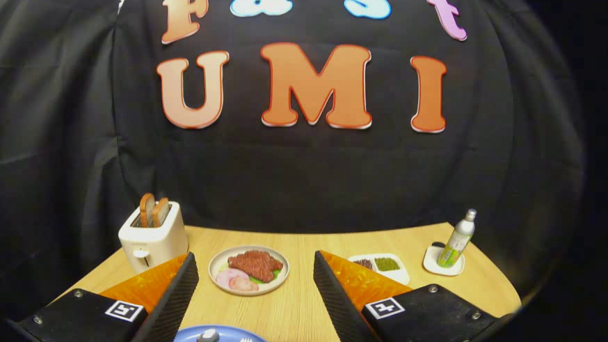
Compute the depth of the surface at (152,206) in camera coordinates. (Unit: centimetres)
44.9 cm
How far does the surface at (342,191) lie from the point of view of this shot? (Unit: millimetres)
787 mm
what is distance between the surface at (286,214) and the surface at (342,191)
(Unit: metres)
0.222 m
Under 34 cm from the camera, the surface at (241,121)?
No
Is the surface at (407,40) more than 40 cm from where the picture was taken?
Yes
